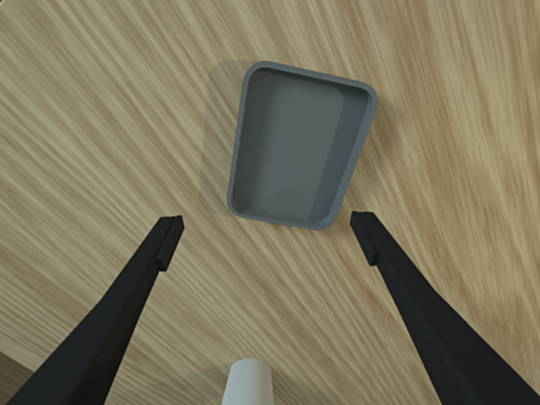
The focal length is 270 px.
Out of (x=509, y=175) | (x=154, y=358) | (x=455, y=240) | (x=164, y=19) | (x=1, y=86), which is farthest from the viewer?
(x=154, y=358)

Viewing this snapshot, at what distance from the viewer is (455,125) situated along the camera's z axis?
0.207 metres

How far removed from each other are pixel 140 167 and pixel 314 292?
0.211 m

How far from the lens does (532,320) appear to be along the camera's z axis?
1.007 ft

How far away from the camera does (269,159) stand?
22.0 cm

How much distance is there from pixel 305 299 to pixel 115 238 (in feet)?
0.670

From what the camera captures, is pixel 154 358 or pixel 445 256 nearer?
pixel 445 256

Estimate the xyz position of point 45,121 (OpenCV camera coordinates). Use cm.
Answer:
(-17.4, -6.3, 21.2)

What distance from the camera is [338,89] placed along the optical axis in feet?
0.636

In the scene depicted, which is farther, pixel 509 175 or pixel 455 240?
pixel 455 240

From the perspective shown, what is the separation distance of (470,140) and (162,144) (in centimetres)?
24.2

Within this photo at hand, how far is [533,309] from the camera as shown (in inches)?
11.76

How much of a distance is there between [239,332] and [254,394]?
0.068 meters

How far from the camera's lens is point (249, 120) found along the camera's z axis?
20.5 centimetres

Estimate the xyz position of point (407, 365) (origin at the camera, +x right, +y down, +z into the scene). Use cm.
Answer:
(17.7, 21.1, 35.3)

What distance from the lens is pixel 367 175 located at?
0.747 ft

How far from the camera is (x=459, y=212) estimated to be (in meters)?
0.243
